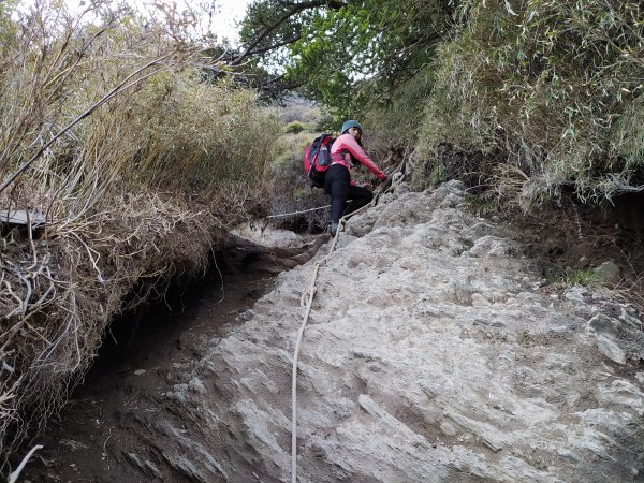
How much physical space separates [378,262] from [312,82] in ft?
9.98

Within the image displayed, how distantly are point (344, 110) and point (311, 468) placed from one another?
17.2 ft

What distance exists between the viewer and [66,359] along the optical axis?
3.59m

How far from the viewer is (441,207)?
19.6ft

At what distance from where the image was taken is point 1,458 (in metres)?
4.06

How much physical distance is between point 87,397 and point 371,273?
2998 millimetres

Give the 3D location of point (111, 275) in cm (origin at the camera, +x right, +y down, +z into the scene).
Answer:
(-174, 28, 437)

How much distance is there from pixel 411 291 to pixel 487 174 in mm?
2116

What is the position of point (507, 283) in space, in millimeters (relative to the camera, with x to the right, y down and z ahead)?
(1591, 364, 4555)

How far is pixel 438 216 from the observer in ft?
19.0

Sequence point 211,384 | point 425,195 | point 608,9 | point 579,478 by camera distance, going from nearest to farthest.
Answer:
point 579,478, point 608,9, point 211,384, point 425,195

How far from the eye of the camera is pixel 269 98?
9.95 metres

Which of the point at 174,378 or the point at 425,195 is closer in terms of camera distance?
the point at 174,378

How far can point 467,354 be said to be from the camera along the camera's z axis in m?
3.84

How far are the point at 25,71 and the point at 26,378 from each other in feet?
6.42

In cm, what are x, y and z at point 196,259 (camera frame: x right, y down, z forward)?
(-134, 19, 569)

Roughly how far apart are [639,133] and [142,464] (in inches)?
172

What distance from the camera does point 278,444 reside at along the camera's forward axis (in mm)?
3760

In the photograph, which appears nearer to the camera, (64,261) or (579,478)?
(579,478)

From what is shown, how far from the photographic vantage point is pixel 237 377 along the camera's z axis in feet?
14.4

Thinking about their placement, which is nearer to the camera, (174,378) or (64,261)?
(64,261)

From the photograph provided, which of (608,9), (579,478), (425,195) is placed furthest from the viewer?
(425,195)

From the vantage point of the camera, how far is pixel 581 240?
4.77 m
